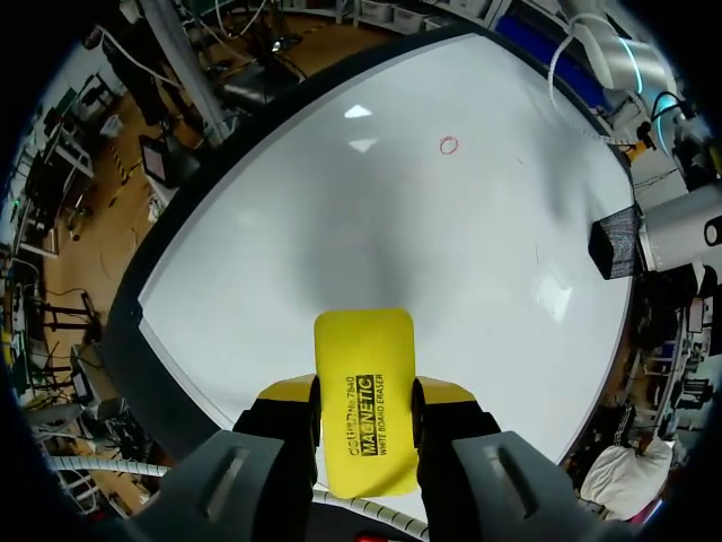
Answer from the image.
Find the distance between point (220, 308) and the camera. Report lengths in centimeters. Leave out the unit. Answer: 18.5
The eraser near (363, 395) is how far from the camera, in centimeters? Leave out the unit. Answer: 9.3
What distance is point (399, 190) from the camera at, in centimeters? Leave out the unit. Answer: 21.4
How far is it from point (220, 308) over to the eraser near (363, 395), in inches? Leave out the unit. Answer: 6.3
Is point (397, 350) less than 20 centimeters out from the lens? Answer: yes
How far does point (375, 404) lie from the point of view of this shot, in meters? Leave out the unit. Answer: 0.092
